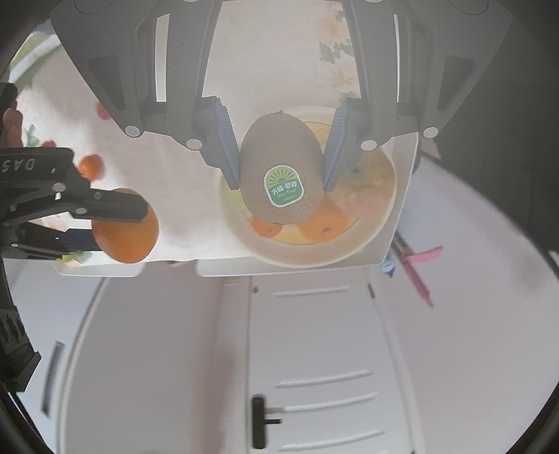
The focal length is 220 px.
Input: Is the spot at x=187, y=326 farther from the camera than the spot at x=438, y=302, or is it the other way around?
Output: The spot at x=187, y=326
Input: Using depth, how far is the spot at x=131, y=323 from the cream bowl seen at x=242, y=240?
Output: Roughly 44.4 centimeters
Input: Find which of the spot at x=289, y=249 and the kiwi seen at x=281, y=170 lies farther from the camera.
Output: The spot at x=289, y=249
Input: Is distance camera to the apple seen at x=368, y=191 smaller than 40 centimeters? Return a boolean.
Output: True
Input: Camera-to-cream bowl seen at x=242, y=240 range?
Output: Roughly 25.3 centimeters
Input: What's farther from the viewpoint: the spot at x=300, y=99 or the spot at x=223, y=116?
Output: The spot at x=300, y=99
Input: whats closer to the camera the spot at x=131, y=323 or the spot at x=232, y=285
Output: The spot at x=131, y=323
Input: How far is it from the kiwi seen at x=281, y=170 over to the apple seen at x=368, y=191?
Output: Roughly 9.8 centimeters
